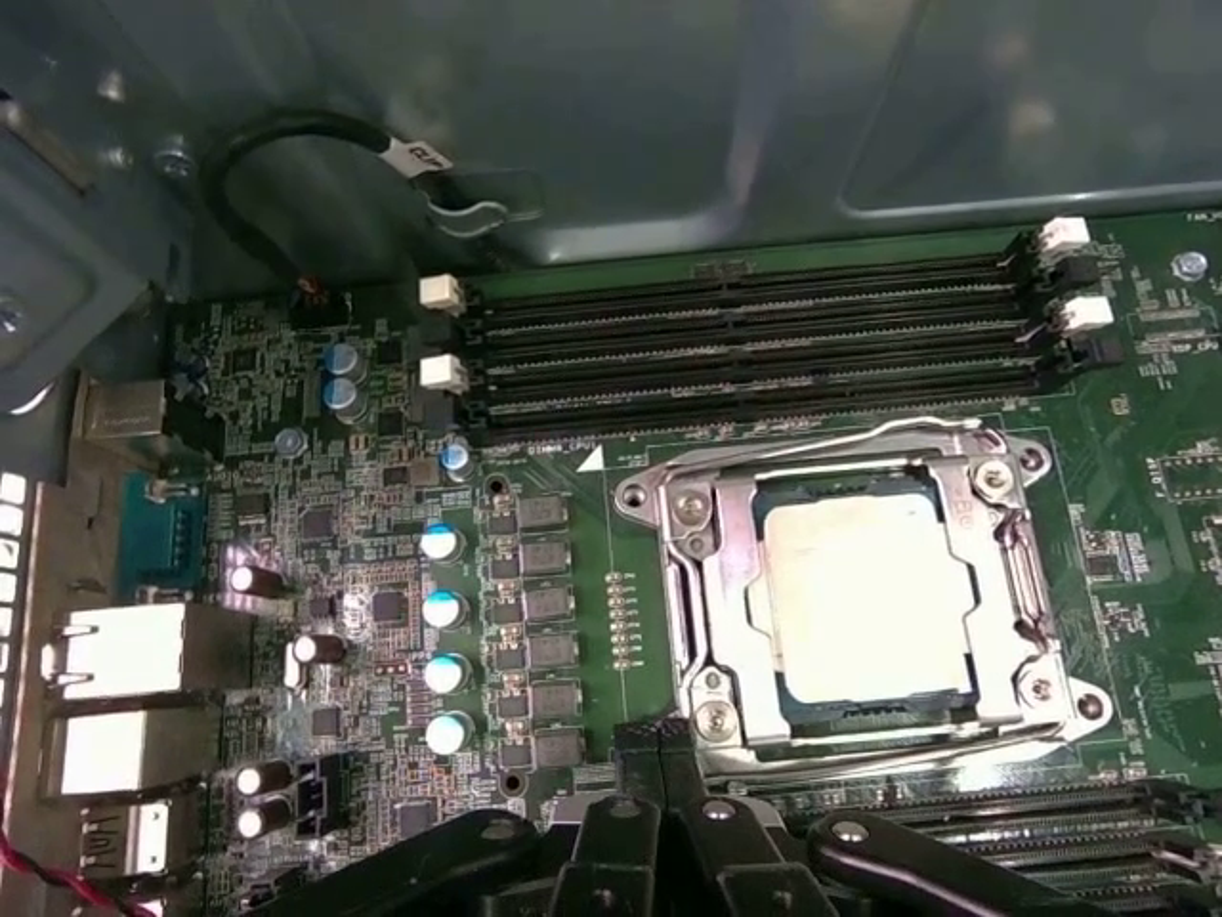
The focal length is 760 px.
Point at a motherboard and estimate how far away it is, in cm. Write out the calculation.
Pixel: (468, 572)
Endpoints: (658, 260), (703, 760)
Apparent size = √((703 - 658)² + (760 - 260)²) = 502 px
Actual size ≈ 12.0 cm
Distance = focal length · actual size / apparent size = 760 · 12.0 / 502 = 18.2 cm
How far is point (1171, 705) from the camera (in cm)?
16.3
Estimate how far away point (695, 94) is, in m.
0.146
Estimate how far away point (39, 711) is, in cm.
13.9
